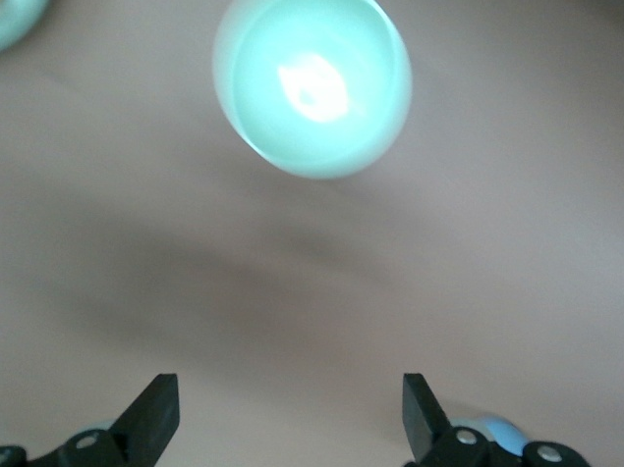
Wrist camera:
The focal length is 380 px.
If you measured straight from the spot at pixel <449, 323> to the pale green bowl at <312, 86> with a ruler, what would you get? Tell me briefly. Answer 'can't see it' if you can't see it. About 27.1 cm.
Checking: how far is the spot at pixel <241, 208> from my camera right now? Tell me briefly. I'd estimate 36.2 cm.
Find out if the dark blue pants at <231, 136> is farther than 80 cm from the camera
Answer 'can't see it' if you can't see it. can't see it
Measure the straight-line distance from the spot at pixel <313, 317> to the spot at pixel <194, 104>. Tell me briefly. My estimate is 23.5 cm.
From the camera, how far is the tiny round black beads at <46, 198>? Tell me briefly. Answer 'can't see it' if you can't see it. can't see it
